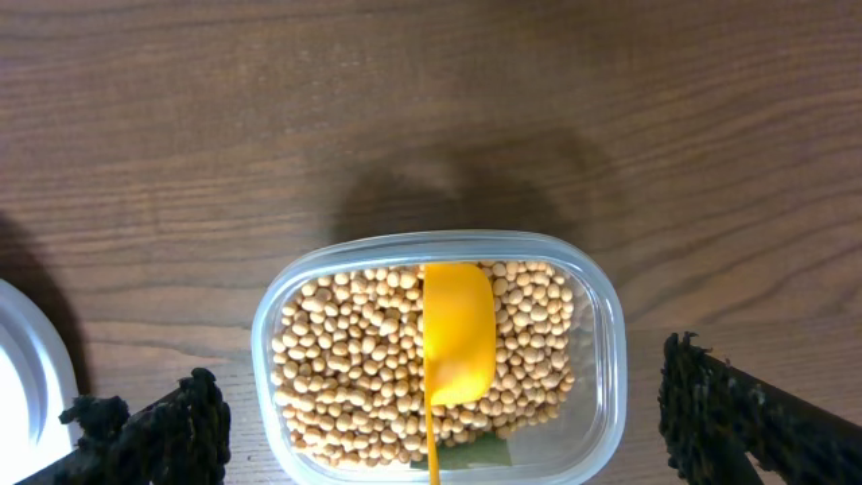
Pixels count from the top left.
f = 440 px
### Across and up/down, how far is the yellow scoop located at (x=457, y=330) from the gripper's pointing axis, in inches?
Right 0.5 inches, down 1.8 inches

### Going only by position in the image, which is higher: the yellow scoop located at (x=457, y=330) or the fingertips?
The yellow scoop located at (x=457, y=330)

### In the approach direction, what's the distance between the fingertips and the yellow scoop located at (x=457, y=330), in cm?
8.9 centimeters

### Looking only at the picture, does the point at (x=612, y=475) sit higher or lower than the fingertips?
Lower

